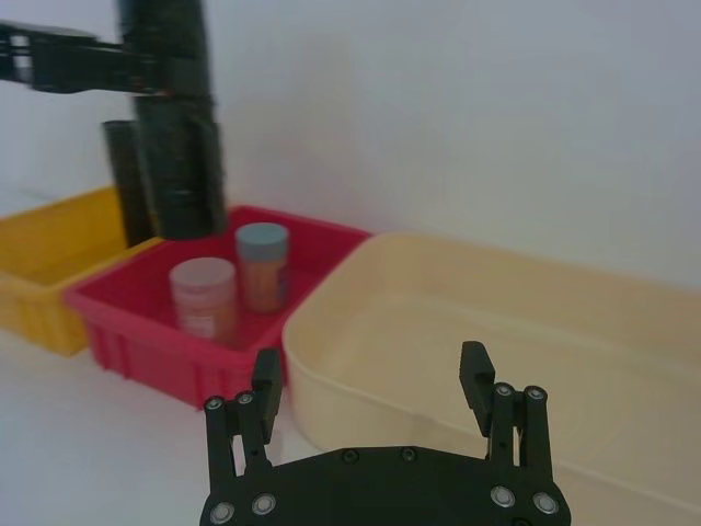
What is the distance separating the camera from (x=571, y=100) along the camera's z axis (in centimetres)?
36.9

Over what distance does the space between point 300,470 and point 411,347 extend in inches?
12.36

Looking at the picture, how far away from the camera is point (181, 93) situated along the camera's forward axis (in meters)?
0.22

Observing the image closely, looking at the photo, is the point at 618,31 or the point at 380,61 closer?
the point at 618,31

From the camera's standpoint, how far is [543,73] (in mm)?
369

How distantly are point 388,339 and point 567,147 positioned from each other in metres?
0.24

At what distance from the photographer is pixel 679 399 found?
1.217ft

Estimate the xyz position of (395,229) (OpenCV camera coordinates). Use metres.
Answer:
(0.050, -0.036, 0.481)

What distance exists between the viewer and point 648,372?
400 mm

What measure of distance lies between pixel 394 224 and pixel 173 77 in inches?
11.79

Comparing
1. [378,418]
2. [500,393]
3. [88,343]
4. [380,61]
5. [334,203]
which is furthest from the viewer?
[334,203]

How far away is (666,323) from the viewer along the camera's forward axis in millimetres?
397

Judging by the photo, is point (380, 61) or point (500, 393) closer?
point (500, 393)

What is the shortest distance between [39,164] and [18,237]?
0.900ft

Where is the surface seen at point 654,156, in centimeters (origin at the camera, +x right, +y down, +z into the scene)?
(25.7, -9.0, 36.3)

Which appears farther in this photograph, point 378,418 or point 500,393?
point 378,418

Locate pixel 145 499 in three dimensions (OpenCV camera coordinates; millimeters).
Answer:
(-128, 148, 266)

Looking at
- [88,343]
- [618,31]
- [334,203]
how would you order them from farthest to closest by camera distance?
[334,203] > [88,343] > [618,31]

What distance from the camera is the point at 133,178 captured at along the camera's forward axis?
460 millimetres

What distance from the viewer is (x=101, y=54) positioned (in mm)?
197

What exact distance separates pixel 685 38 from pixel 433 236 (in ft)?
0.84

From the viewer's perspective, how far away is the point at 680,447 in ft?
1.07

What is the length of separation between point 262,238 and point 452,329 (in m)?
0.21
